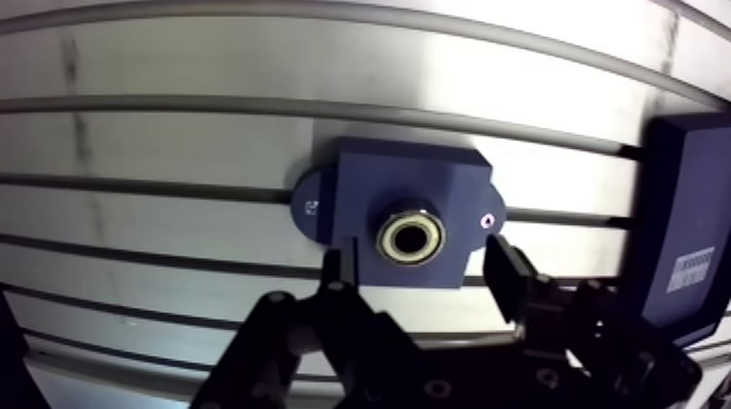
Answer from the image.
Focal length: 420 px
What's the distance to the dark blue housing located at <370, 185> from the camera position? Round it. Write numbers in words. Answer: Twenty centimetres.
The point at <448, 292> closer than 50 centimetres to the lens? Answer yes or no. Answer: Yes.
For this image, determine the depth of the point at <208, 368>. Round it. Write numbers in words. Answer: Twenty-nine centimetres.
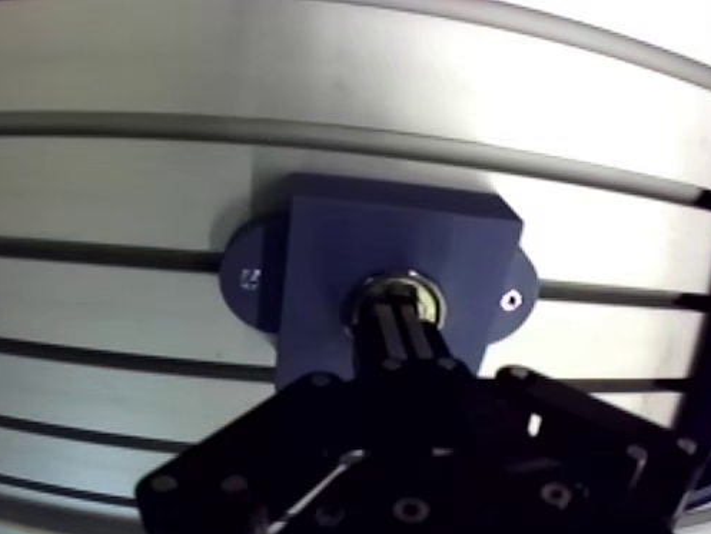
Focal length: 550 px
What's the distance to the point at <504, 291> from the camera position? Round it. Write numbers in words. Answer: Eighteen centimetres.
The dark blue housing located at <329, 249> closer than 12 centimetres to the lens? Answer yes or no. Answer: No.
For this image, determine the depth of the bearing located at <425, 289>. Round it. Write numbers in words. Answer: Eighteen centimetres.
